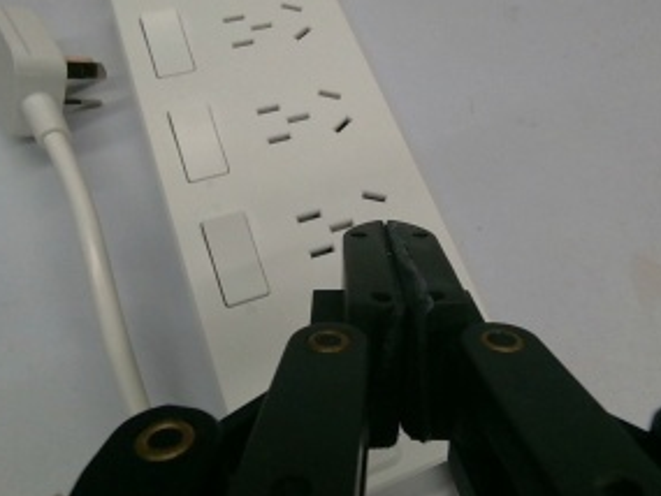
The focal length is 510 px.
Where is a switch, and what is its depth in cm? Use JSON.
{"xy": [235, 258], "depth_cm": 15.4}
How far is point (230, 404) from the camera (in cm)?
13.9
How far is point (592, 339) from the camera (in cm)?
18.7
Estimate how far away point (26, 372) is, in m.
0.159
